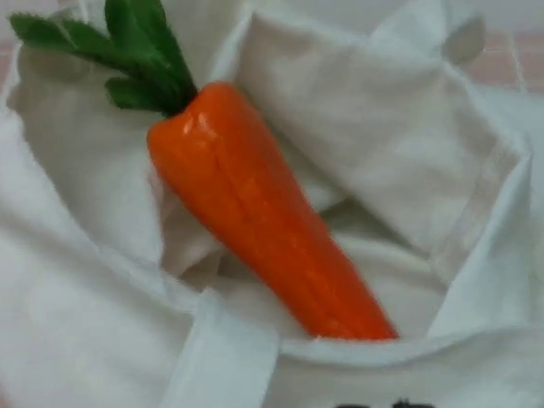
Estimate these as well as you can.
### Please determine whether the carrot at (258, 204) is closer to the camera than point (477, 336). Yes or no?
no

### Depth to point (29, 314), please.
~256 mm

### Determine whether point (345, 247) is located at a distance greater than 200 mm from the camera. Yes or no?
yes

